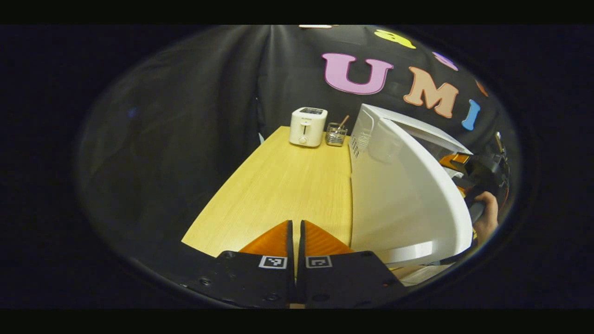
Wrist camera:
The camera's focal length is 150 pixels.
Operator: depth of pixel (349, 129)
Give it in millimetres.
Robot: Close to 695 millimetres.
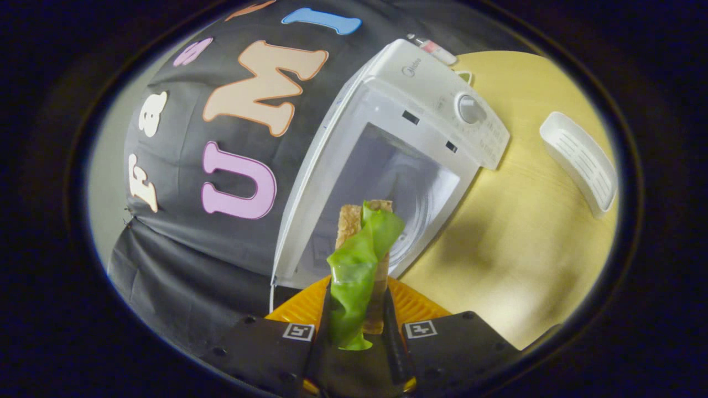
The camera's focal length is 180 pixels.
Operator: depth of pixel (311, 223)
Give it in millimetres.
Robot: Close to 207 millimetres.
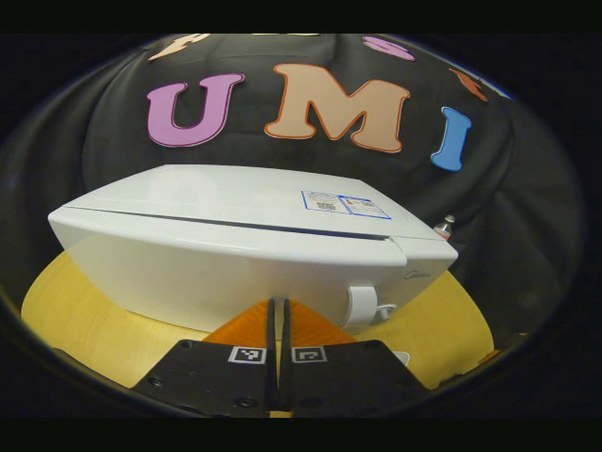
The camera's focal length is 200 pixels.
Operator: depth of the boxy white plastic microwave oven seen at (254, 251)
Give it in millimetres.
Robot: Close to 108 millimetres.
